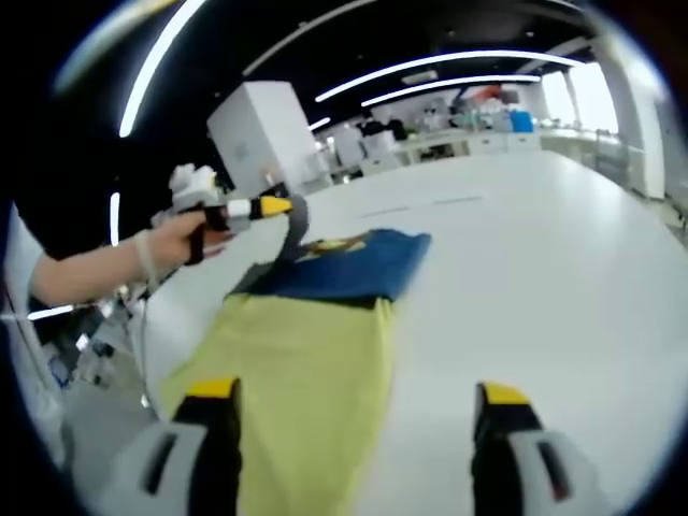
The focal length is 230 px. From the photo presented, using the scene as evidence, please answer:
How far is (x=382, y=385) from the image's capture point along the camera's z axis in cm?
15.9

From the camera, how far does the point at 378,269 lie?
290mm

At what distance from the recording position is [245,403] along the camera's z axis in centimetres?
18.5

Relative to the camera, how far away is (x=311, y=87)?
3.559 meters

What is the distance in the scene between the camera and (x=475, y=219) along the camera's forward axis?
12.84 inches

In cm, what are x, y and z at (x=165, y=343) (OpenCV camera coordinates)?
(-45.7, 15.9, 38.6)

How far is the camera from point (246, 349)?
259mm

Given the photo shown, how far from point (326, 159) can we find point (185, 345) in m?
2.666

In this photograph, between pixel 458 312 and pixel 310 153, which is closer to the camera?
pixel 458 312

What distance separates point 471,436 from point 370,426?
2.78 inches

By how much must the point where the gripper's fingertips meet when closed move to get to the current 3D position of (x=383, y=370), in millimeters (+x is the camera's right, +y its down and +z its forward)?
(12, 18, 40)

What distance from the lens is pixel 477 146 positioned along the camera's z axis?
171.8cm

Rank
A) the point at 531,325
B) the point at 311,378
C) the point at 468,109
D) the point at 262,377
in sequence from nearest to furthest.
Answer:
the point at 531,325
the point at 311,378
the point at 262,377
the point at 468,109

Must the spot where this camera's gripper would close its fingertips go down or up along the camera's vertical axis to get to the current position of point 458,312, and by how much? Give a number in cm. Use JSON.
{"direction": "up", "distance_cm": 2.3}

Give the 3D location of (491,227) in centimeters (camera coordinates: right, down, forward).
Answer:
(20.7, -7.6, 28.8)

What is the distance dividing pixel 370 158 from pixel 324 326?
95.45 inches

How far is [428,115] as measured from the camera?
464.6 centimetres

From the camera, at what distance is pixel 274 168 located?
2.542 meters

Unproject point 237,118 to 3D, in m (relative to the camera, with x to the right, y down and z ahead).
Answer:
(-1.583, -2.153, 2.178)

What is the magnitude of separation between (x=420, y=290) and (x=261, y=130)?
118.84 inches

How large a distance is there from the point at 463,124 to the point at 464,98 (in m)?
0.856

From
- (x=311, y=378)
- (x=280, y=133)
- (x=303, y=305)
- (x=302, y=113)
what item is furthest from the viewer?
(x=302, y=113)

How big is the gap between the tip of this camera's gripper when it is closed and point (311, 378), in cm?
8.9

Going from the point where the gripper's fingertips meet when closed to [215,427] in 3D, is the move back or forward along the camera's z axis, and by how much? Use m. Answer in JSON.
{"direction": "back", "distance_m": 0.071}

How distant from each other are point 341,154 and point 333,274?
2435mm

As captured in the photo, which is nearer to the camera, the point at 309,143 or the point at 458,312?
the point at 458,312
